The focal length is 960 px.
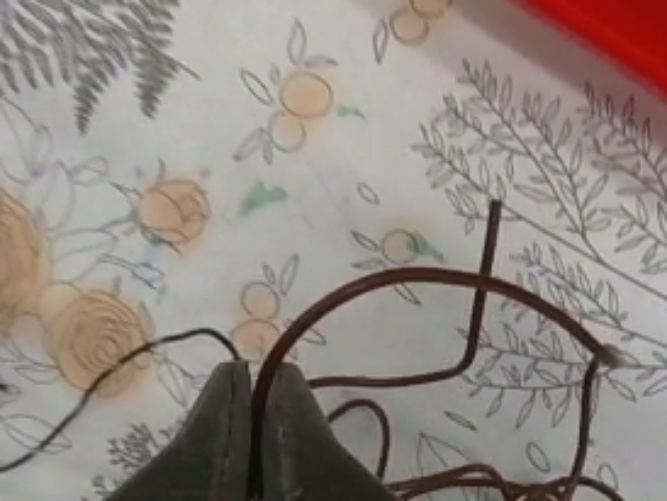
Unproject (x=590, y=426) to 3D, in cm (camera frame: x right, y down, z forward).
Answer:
(5.7, 4.0, 21.7)

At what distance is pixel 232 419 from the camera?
0.375ft

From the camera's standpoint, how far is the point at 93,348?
244 millimetres

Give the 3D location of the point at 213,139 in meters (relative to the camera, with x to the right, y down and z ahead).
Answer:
(-0.030, -0.027, 0.237)

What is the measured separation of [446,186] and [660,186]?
4.7 centimetres

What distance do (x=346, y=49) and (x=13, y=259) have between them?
0.103 metres

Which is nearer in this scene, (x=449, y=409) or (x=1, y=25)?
(x=449, y=409)

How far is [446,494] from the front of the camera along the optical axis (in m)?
0.224

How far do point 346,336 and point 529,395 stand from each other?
44 mm

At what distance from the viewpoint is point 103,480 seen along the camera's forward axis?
243 millimetres

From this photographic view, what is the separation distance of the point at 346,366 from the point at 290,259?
1.15 inches

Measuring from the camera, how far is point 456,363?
224 mm

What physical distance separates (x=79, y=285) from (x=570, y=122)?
0.419ft

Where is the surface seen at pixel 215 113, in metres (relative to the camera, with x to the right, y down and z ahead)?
(-0.030, -0.034, 0.237)

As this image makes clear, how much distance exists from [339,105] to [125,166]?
5.7 centimetres

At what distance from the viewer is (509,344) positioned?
0.221 meters

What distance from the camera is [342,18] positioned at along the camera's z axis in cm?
23.1

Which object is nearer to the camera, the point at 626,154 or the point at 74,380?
the point at 626,154

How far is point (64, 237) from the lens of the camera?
0.246 meters

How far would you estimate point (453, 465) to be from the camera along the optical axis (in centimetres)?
22.4

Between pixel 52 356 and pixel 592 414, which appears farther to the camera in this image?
pixel 52 356
